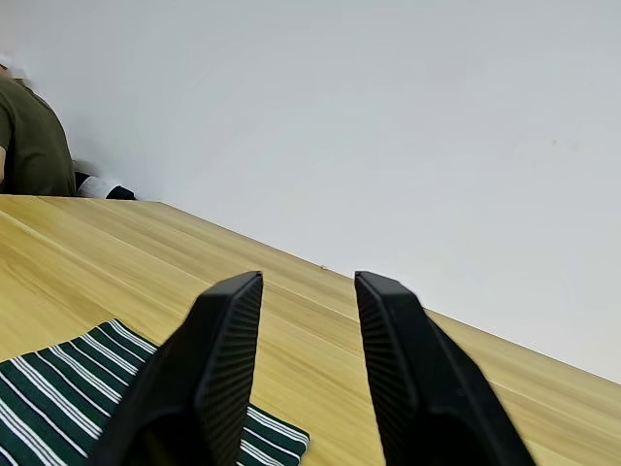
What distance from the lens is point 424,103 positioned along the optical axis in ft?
2.08

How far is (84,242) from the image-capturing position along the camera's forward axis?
589 millimetres

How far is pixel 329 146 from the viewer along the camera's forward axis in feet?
2.44

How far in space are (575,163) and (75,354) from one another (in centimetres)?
82.8

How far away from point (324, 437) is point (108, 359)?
251mm

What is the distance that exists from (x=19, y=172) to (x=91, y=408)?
955 millimetres

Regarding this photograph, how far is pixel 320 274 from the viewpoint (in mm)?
765

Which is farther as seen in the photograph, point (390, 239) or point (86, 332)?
point (390, 239)

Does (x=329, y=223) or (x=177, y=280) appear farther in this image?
(x=329, y=223)

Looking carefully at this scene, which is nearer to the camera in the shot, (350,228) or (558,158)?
(558,158)

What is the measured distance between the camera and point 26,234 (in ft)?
1.82

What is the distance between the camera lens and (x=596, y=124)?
0.52m

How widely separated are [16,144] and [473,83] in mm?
1193

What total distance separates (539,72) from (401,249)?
1.388 ft

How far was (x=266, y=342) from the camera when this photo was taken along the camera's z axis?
43.1cm

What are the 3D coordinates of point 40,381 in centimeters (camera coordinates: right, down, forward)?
(-25.9, 12.5, 27.8)

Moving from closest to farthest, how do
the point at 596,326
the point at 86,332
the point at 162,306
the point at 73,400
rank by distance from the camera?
the point at 73,400, the point at 86,332, the point at 162,306, the point at 596,326

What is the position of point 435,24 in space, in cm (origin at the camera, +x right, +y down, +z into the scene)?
(25.0, -45.5, 59.2)

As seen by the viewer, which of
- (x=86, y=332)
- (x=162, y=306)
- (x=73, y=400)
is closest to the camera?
(x=73, y=400)

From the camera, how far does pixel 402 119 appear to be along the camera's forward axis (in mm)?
659

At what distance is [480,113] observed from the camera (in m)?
0.59

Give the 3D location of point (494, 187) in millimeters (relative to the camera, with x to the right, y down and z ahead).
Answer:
(379, -130, 611)

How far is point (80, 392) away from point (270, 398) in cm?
18.6
